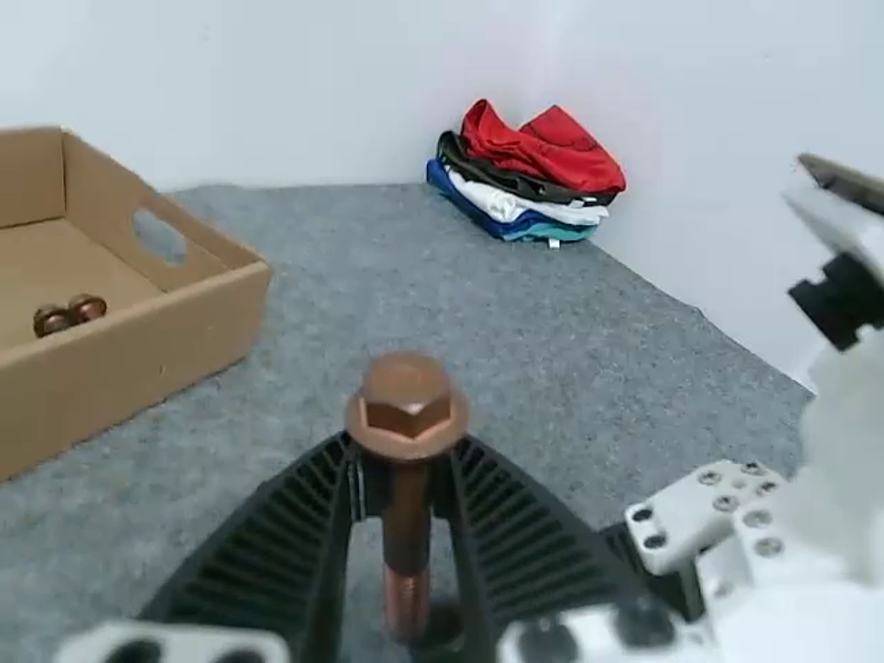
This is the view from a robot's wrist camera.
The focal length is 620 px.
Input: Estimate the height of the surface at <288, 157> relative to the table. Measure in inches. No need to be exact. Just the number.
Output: 1
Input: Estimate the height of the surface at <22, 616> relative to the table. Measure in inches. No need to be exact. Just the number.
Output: 0
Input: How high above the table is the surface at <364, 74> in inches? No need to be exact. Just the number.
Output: 4
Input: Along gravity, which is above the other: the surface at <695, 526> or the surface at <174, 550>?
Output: surface at <695, 526>
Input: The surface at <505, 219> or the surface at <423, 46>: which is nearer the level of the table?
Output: surface at <505, 219>
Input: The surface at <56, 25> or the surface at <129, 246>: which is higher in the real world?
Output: surface at <56, 25>
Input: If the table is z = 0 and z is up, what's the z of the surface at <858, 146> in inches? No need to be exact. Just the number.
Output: 8
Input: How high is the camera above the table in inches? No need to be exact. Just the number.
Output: 10
